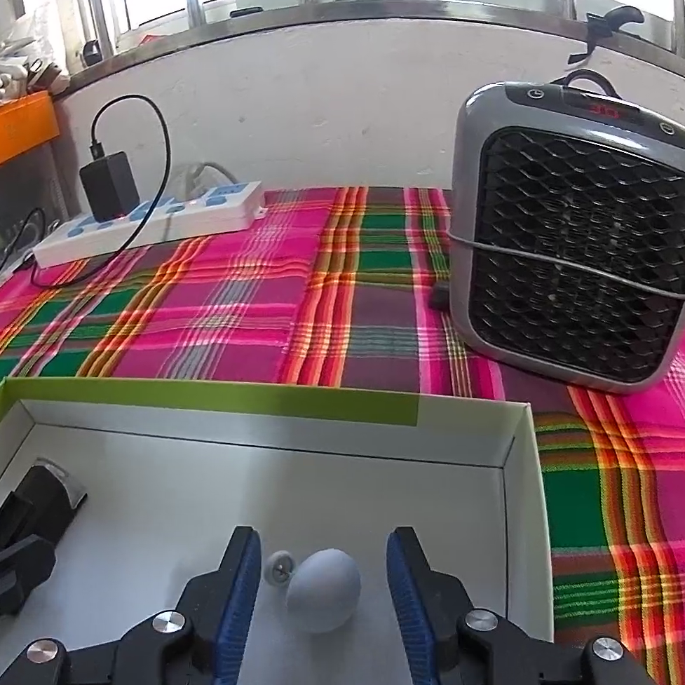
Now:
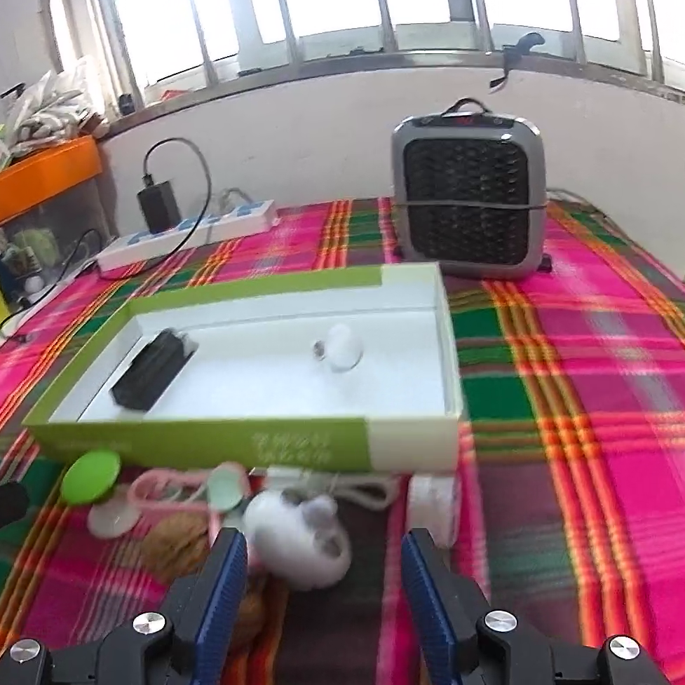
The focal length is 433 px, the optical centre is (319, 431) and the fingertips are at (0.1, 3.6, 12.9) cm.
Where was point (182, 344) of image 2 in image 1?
[64, 490]
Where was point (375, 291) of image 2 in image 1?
[401, 431]
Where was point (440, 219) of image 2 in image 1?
[528, 283]
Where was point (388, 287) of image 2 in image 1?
[425, 427]
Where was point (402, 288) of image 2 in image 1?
[450, 431]
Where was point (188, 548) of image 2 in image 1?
out of view
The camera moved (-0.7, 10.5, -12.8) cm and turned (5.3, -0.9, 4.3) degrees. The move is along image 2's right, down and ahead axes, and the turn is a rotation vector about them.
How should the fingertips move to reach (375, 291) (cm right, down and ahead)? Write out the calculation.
In image 1: (401, 431)
Lens distortion: small
Without the rotation = (401, 431) rotated by (-5.3, 0.9, -4.3) degrees = (410, 465)
Disparity in y = 465 - 291 = 174 px
Pixels from centre = 465 - 431 = 34 px
Depth = (focal length · move down - pixels from centre · move ahead) / disparity = (433 · 10.5 - 34 · (-12.8)) / 174 = (4546.5 - (-435.2)) / 174 = 4981.7 / 174 = 28.6 cm
Right of the camera ≈ 3.9 cm
Down from the camera ≈ -9.7 cm
Offset = (right, down, depth) - fingertips = (3.9, -9.7, 28.6) - (0.1, 3.6, 12.9) = (3.8, -13.3, 15.7) cm
If I closed now, would that point be between the fingertips? no
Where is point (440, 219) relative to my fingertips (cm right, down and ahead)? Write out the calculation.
In image 1: (528, 283)
Lens distortion: too large to triangulate
Estimated depth ≈ 28.4 cm
Right of the camera ≈ 9.0 cm
Down from the camera ≈ -15.7 cm
Offset = (right, down, depth) - fingertips = (9.0, -15.7, 28.4) - (0.1, 3.6, 12.9) = (8.9, -19.3, 15.5) cm
If I closed now, would that point be between the fingertips? no
